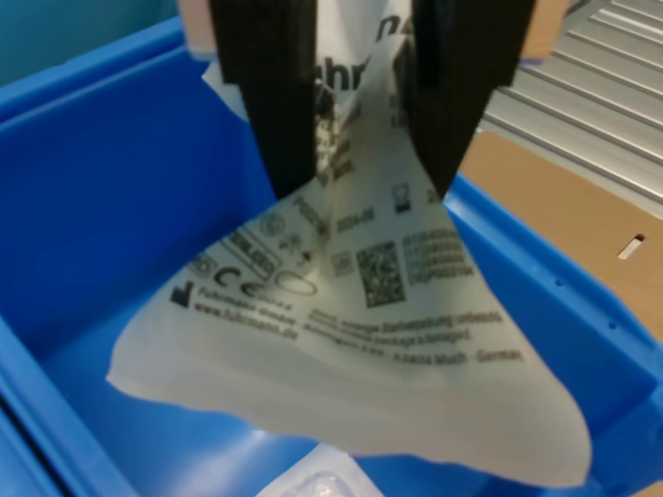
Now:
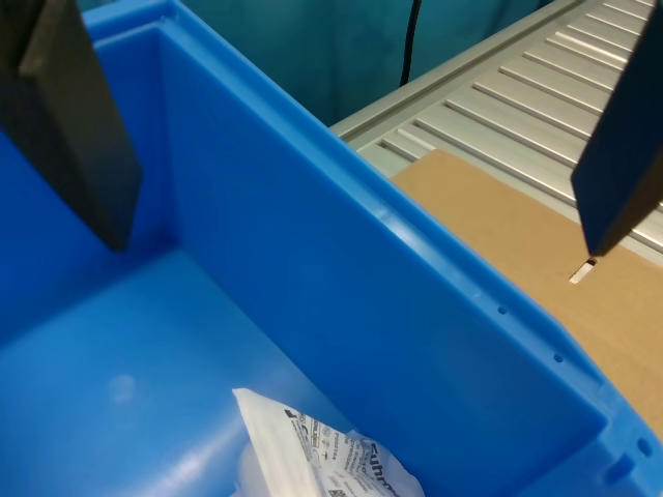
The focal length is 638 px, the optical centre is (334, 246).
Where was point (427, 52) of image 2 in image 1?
hidden
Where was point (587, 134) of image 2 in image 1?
[636, 112]
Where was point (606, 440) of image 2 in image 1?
[657, 399]
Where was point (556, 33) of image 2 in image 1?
[600, 11]
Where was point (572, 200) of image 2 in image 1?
[620, 178]
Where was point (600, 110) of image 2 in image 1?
[651, 89]
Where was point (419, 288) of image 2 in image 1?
[479, 263]
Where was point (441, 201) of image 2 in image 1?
[490, 182]
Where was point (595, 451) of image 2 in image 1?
[647, 410]
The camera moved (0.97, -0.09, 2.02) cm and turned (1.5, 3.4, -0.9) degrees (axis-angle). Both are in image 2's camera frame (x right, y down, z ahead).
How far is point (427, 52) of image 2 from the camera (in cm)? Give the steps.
In image 1: hidden, so can't triangulate
Depth: about 74.8 cm
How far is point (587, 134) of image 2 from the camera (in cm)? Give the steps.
In image 1: (636, 112)
Lens distortion: small
With the camera's turn undone = (636, 112) rotated by (-1.5, -3.4, 0.9) degrees = (591, 137)
Disparity in x = 591 - 587 = 4 px, too small to triangulate
Depth: about 49.2 cm
